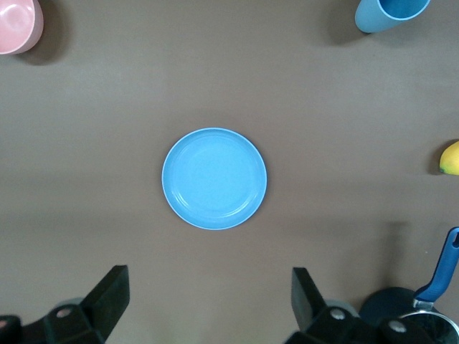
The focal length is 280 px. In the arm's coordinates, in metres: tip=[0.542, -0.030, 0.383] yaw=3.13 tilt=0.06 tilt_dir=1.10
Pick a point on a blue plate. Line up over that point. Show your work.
Blue plate: pixel (214, 171)
Spot straight below the gripper: (228, 171)
Gap right in the image: about -0.029 m
Gap up in the image: about 0.000 m
Image right, in the arm's axes = (cos(yaw), sin(yaw)) = (cos(3.13), sin(3.13)) = (-1.000, 0.012)
Image up, in the arm's axes = (-sin(yaw), cos(yaw)) = (-0.012, -1.000)
Move = gap right * image right + gap up * image up = -0.029 * (-1.000, 0.012) + 0.000 * (-0.012, -1.000) = (0.029, 0.000) m
Target = tip + move = (0.542, -0.030) + (0.029, 0.000) = (0.571, -0.030) m
Length of the move = sqrt(0.029^2 + 0.000^2) = 0.029 m
Lined up before moving (within 0.02 m)? 0.029 >= 0.02, so no
